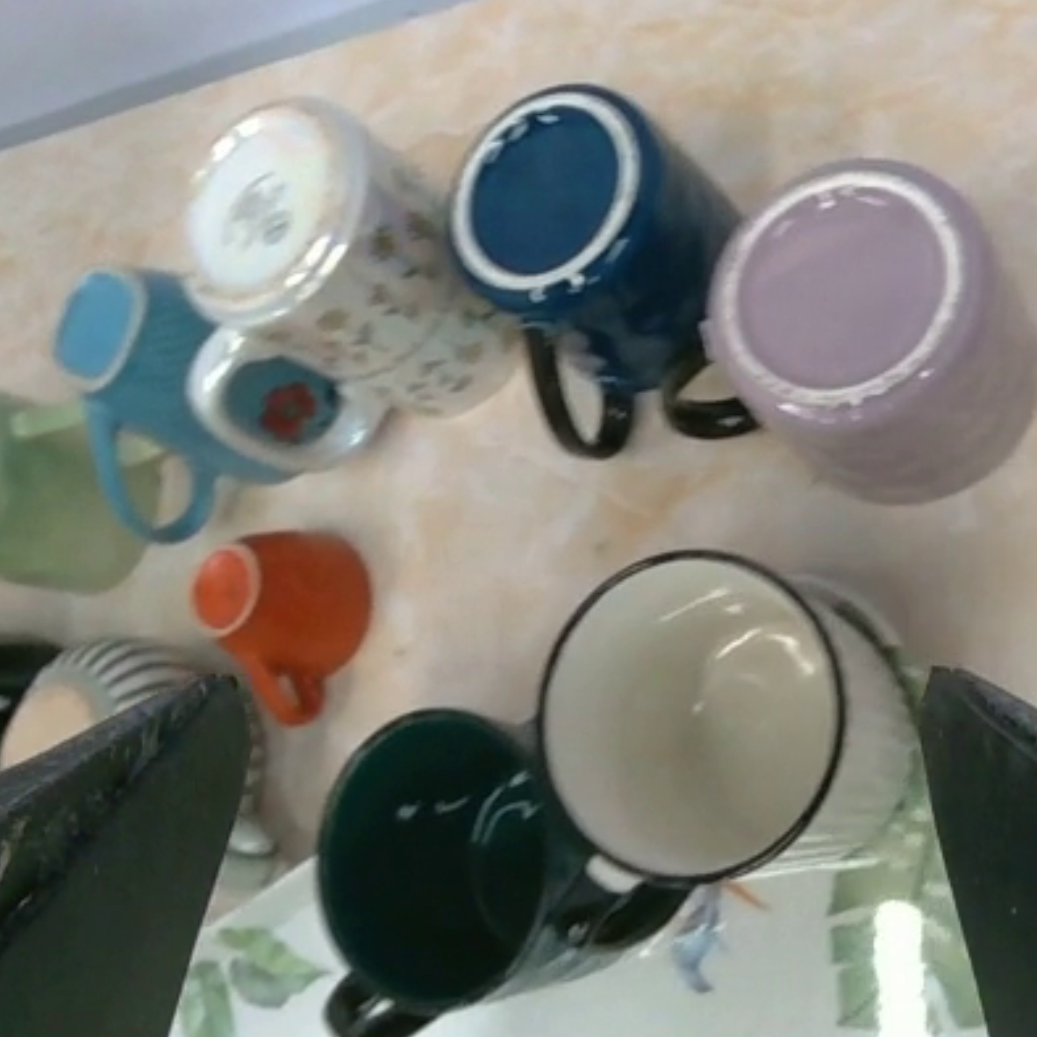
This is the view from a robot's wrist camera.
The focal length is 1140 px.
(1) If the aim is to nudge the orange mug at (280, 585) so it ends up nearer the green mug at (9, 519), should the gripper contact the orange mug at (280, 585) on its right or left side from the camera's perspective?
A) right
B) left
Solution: A) right
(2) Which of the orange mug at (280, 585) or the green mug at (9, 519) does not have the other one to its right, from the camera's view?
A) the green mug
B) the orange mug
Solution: B) the orange mug
